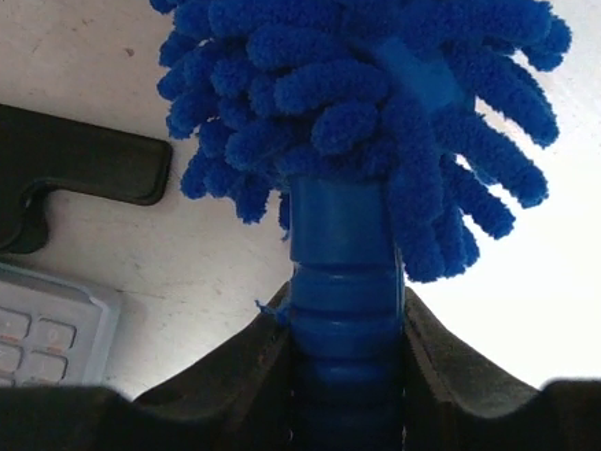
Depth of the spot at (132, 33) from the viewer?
Roughly 16.7 centimeters from the viewpoint.
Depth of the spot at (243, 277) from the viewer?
Roughly 18.3 centimeters from the viewpoint.
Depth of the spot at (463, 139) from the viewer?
Roughly 10.5 centimeters from the viewpoint.
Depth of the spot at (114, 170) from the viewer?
Roughly 16.7 centimeters from the viewpoint.
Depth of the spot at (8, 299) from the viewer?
Roughly 16.5 centimeters from the viewpoint.
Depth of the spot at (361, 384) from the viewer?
Roughly 11.0 centimeters from the viewpoint.
